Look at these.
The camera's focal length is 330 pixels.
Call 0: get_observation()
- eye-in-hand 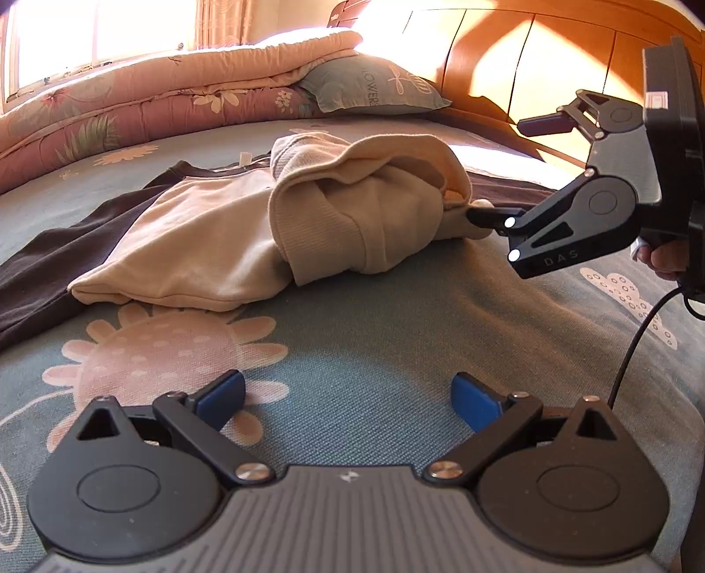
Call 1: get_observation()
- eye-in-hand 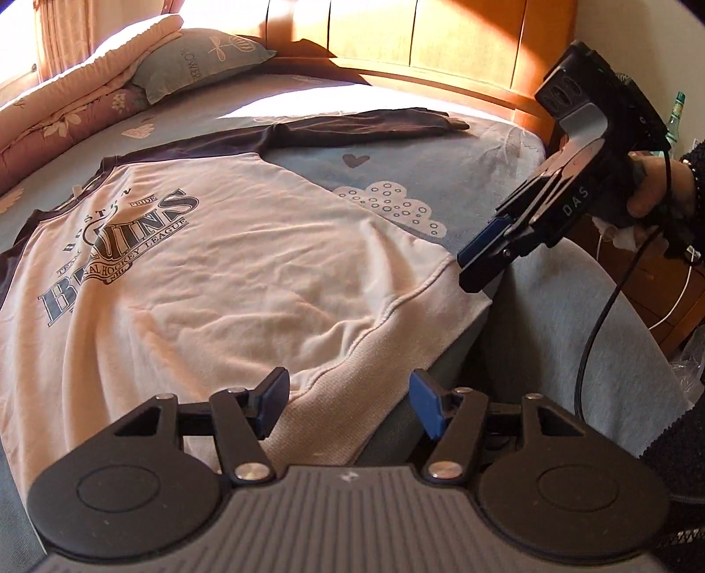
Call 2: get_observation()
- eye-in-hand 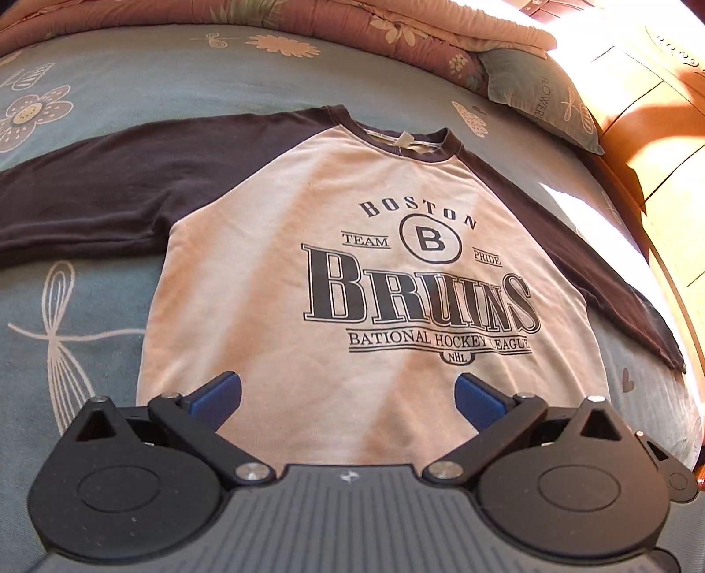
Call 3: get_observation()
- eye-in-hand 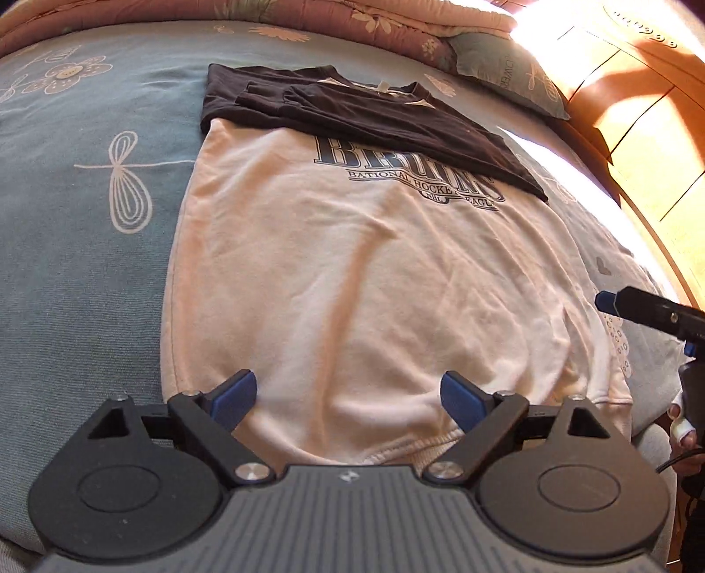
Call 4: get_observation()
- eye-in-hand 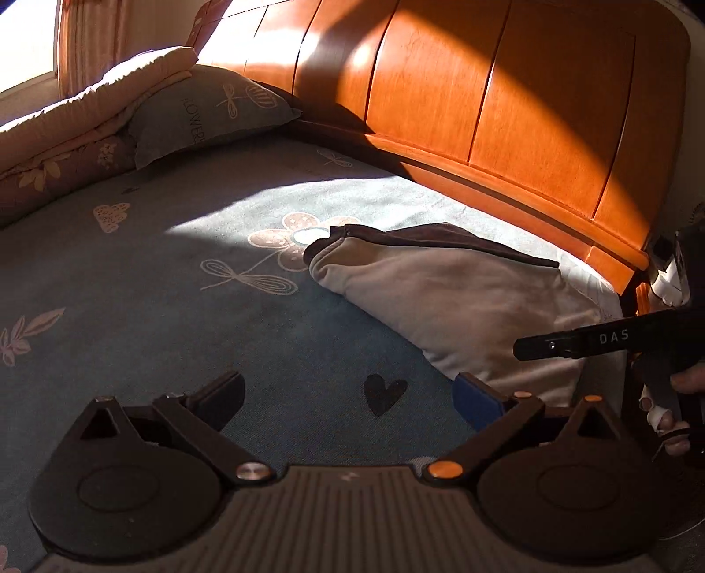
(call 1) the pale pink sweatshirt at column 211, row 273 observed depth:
257 mm.
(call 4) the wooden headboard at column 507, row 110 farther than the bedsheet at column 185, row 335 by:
182 mm.
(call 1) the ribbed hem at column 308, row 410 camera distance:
183 mm.
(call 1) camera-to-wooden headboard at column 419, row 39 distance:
600 mm.
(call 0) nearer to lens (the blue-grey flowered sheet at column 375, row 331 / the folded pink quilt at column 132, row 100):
The blue-grey flowered sheet.
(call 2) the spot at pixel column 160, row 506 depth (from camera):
45 mm.
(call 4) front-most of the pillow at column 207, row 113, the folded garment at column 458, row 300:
The folded garment.
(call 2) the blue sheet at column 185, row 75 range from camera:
335 mm.
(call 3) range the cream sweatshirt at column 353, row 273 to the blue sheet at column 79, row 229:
191 mm.
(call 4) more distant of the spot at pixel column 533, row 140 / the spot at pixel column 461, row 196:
The spot at pixel column 461, row 196.
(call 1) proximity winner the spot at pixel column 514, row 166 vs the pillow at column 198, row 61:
The spot at pixel column 514, row 166.
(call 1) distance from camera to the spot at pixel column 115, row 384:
179 mm.
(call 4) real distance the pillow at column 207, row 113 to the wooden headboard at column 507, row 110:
627 mm.
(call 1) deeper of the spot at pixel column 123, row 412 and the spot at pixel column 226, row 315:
The spot at pixel column 226, row 315.
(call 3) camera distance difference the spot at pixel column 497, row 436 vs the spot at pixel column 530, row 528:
31 mm.
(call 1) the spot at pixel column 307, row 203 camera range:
325 mm.
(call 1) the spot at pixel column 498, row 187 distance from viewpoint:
385 mm.
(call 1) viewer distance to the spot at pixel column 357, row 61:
714 mm.
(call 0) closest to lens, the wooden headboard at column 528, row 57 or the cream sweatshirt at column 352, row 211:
The cream sweatshirt.
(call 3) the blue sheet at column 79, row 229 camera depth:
163 mm.
